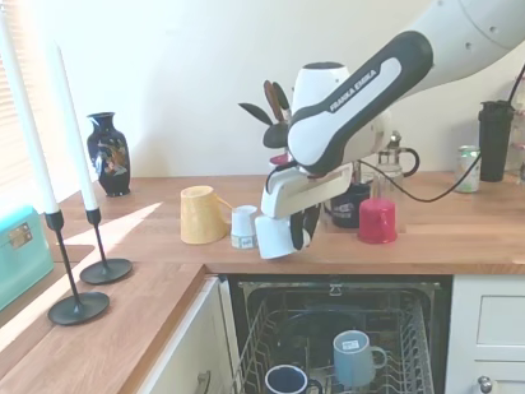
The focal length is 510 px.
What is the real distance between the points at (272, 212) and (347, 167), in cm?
18.0
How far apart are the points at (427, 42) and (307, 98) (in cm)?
24.9
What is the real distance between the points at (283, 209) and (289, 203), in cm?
1.6
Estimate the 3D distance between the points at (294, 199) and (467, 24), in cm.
40.9
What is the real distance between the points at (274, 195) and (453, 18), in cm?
39.2
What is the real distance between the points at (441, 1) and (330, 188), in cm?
41.3
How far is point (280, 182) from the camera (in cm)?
84.3
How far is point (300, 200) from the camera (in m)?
0.896
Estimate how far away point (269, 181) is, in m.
0.841
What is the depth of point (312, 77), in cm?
78.5
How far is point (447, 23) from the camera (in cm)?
57.9
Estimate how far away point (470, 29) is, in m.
0.568
